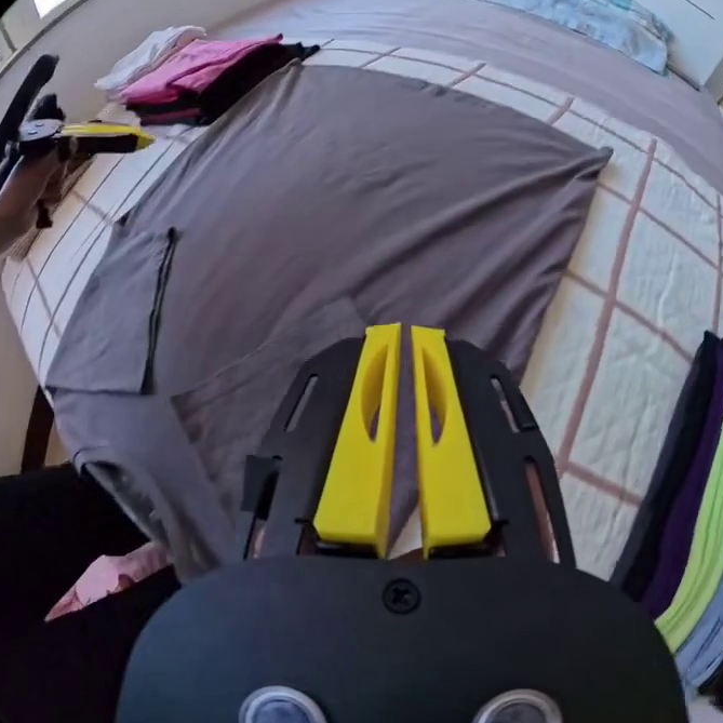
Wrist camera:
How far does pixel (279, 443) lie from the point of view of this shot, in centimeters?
about 7.9 centimeters
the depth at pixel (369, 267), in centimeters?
about 26.3 centimeters
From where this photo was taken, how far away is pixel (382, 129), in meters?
about 0.312 meters
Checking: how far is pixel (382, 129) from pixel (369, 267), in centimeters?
about 20.9 centimeters
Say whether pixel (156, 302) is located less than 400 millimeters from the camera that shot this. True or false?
true
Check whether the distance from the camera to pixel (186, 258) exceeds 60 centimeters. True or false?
false
